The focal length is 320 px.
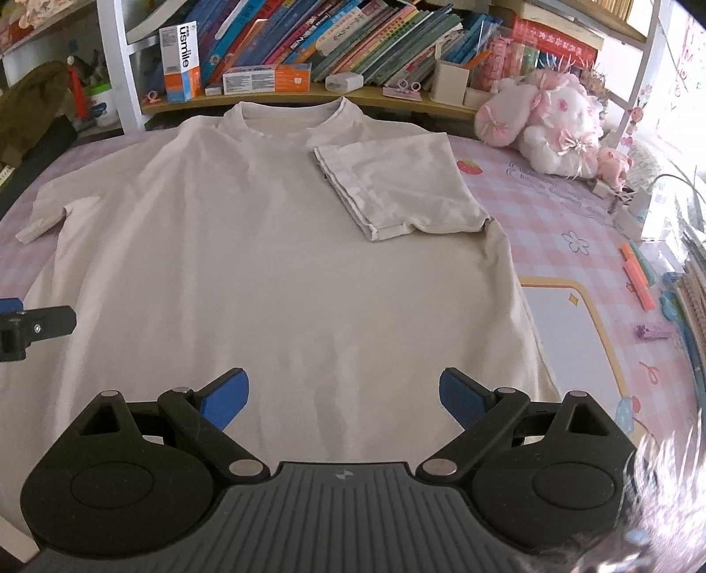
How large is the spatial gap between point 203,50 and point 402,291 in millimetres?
546

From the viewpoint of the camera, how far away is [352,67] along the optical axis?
1.562ft

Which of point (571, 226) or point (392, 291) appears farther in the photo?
point (571, 226)

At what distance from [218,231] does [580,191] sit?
53.8 cm

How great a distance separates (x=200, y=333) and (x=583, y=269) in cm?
39.1

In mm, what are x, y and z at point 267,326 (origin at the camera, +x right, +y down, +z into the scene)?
(-54, 24, 235)

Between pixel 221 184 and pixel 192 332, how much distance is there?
7.59 inches

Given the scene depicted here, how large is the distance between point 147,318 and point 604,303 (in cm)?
44.2

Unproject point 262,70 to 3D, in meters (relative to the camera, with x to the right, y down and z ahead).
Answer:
(-0.127, -0.359, 0.432)

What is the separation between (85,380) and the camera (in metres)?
0.192

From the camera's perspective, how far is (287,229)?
0.984 ft

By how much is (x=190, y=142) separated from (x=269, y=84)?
0.161 m

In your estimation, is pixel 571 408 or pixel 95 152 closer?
pixel 571 408

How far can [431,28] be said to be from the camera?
40.6cm

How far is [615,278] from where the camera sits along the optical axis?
0.299m

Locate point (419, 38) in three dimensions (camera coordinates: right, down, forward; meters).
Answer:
(0.132, -0.432, 0.423)

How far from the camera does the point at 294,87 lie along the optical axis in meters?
0.457

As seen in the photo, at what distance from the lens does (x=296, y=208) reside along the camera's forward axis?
0.320m

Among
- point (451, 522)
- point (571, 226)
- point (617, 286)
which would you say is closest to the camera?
point (451, 522)

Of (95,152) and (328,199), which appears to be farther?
(95,152)

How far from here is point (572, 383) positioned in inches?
8.50

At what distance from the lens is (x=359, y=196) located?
32.9 centimetres

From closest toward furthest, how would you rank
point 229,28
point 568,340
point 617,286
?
point 568,340 < point 617,286 < point 229,28
